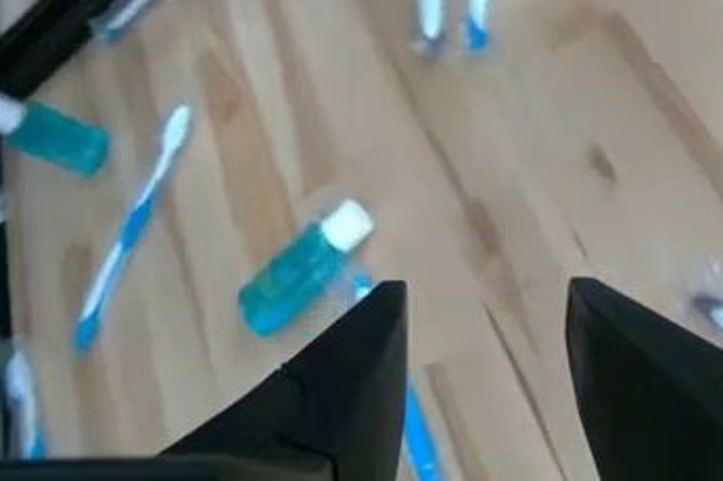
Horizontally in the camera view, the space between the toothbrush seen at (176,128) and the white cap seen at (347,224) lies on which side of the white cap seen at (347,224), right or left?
left

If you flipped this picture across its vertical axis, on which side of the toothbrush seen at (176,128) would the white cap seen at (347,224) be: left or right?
left

